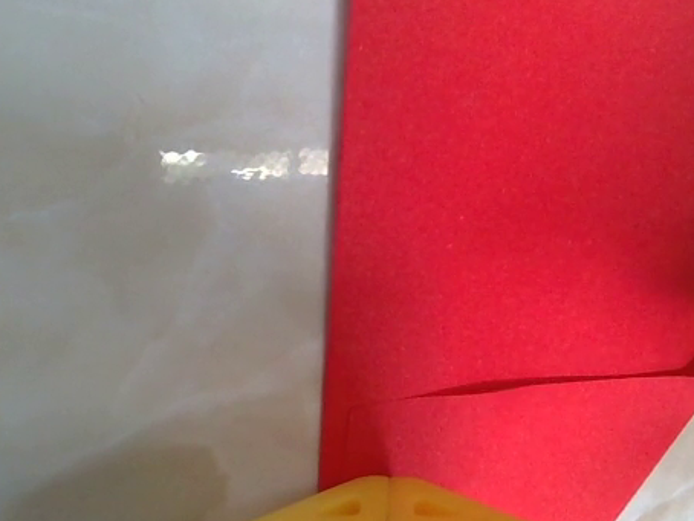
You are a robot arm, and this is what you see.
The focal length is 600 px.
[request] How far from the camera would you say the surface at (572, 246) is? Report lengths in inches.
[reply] 4.0 in
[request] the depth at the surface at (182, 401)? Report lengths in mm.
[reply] 76 mm
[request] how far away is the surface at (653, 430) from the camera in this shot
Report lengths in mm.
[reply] 122 mm
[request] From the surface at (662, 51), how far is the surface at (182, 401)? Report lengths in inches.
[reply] 3.7 in
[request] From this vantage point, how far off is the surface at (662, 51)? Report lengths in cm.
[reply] 10.0 cm
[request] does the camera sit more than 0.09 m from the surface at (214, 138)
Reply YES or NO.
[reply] NO
